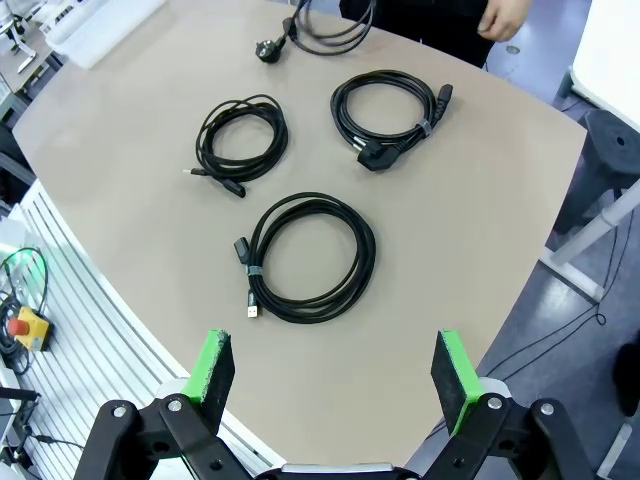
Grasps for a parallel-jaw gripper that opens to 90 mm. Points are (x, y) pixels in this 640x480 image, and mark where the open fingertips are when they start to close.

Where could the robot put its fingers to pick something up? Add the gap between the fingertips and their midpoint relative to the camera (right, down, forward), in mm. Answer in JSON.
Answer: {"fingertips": [[264, 125], [286, 110]], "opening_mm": 40, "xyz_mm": [-68, -194, 507]}

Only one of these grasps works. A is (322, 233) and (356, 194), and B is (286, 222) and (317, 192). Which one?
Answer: A

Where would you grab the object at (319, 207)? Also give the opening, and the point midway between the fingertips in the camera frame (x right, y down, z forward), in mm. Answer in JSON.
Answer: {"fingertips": [[292, 184], [303, 235]], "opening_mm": 74, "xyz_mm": [-30, -51, 451]}

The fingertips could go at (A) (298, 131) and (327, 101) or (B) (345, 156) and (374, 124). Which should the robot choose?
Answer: B

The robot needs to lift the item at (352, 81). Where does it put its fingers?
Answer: [[324, 116], [356, 113]]

